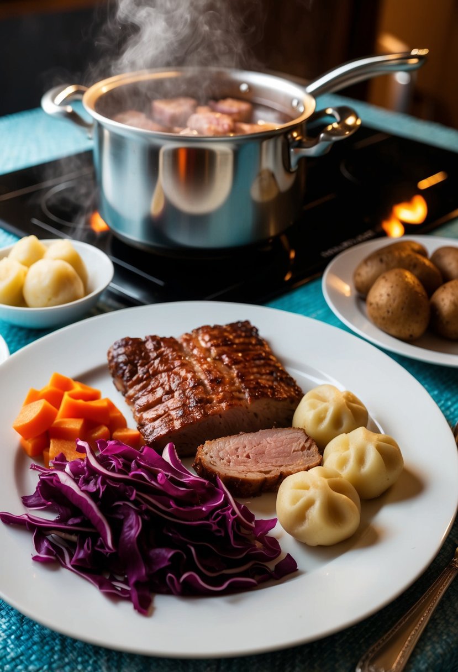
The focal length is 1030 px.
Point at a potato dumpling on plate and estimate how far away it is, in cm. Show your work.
Location: (318, 507)
Edges: (277, 493), (359, 521)
Size in the image = √((359 - 277)² + (521 - 493)²) = 87 px
Actual size ≈ 5.4 cm
Distance = focal length · actual size / size in the image = 1030 · 5.4 / 87 = 63.9 cm
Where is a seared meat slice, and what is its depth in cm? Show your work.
Location: (203, 384)
Edges: (114, 382), (301, 389)
Size in the image = √((301 - 114)² + (389 - 382)²) = 187 px
Actual size ≈ 13.6 cm
Distance = focal length · actual size / size in the image = 1030 · 13.6 / 187 = 74.9 cm
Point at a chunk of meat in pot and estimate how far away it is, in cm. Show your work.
Location: (211, 124)
Edges: (187, 121), (233, 125)
Size in the image = √((233 - 187)² + (125 - 121)²) = 46 px
Actual size ≈ 4.1 cm
Distance = focal length · actual size / size in the image = 1030 · 4.1 / 46 = 91.8 cm
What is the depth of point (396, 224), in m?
0.994
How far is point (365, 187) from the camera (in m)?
1.061
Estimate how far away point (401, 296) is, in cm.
80.5
